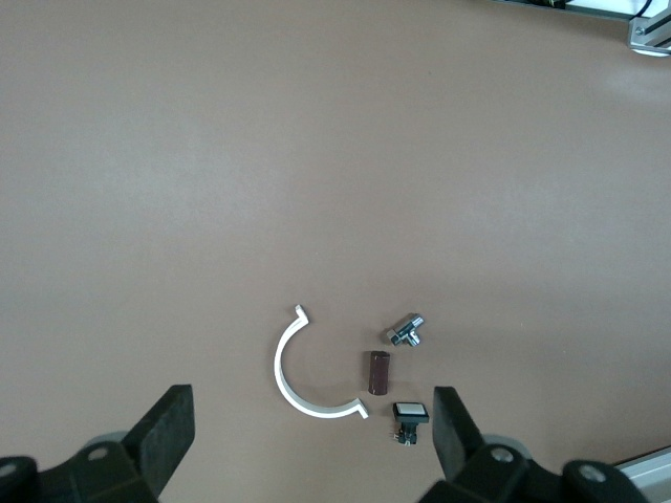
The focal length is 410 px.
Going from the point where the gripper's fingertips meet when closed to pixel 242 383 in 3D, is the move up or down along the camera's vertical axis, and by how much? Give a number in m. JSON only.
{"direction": "down", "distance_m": 0.134}

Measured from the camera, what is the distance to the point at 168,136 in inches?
23.34

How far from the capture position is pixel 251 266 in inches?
24.14

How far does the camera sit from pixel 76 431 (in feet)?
2.02

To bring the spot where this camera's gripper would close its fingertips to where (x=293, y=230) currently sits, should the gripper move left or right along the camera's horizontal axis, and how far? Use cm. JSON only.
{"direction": "left", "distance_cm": 5.9}

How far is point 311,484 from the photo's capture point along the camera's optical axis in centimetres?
64.2

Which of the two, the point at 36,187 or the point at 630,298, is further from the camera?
the point at 630,298

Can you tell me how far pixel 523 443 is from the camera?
65.9 centimetres

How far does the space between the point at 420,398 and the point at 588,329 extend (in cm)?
29.5

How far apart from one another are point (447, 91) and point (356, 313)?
0.36 m

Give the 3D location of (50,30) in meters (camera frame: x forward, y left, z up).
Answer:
(0.574, 0.410, 0.320)

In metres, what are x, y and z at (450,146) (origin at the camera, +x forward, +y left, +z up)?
(0.618, -0.170, 0.167)

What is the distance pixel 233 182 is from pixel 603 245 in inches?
23.14

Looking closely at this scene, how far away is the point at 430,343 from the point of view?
0.64 m

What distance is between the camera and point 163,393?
0.62 metres

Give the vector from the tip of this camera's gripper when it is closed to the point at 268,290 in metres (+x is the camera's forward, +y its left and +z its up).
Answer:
(0.453, 0.096, 0.009)

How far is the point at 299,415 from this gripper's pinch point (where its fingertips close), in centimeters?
50.8

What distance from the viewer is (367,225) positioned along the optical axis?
61.9cm

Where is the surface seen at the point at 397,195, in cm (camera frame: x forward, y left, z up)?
(61.8, -9.0, 9.2)

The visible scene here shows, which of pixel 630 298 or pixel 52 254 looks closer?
pixel 52 254

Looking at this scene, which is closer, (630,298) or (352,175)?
(352,175)

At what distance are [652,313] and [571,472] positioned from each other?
72.3 cm

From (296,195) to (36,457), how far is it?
0.56m

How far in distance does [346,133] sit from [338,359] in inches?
13.60

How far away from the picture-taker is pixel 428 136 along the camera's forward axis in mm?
615
